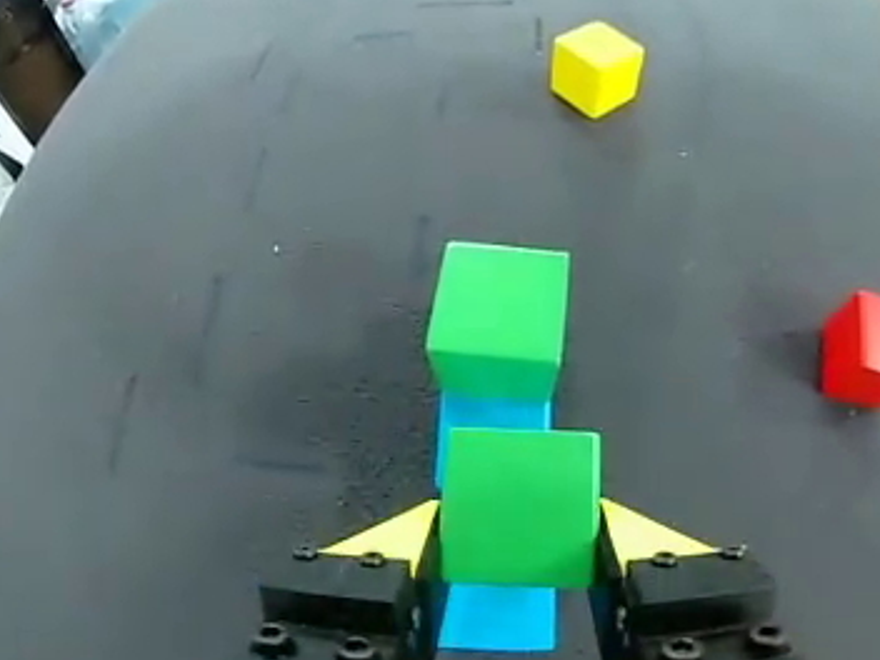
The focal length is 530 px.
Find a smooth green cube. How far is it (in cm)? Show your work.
Position in the image: (521, 501)
Edges: (438, 506), (601, 511)
Size in pixels = sqrt((601 - 438)**2 + (511 - 506)**2) = 163 px
Real size ~ 3.0 cm
Depth = focal length * real size / size in pixels = 530 * 3.0 / 163 = 9.8 cm
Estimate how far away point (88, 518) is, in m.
0.143
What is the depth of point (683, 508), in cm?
15.6
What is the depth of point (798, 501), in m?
0.155
